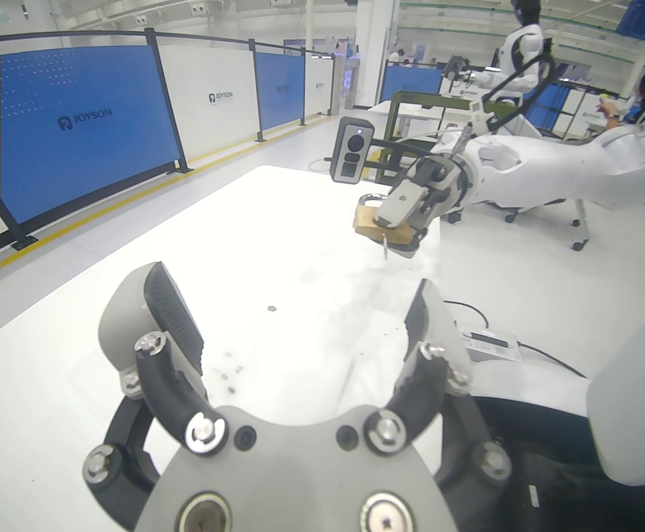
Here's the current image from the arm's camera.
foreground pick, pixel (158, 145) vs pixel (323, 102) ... Pixel (158, 145).
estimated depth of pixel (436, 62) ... 4.00 m.
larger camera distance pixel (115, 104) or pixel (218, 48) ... Pixel (218, 48).
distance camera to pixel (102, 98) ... 1.60 m.
